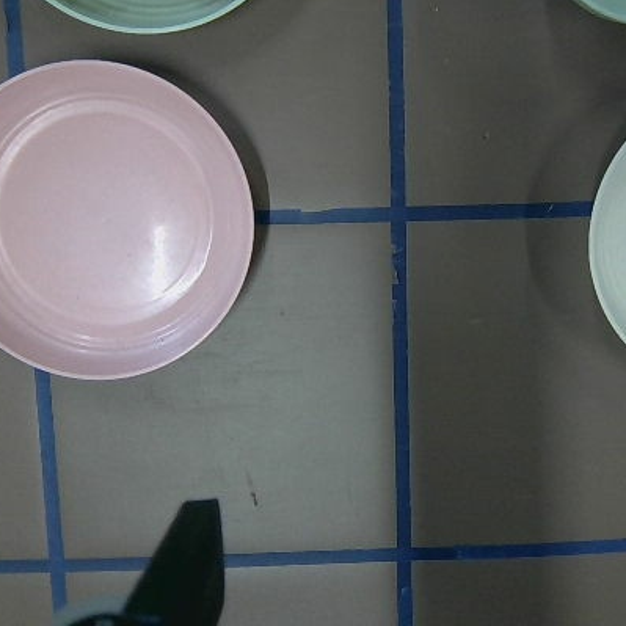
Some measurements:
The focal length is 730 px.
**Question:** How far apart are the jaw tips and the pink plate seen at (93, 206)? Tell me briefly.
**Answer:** Estimated at 38.3 cm.

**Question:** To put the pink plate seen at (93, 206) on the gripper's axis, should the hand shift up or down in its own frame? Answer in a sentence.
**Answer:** It's up.

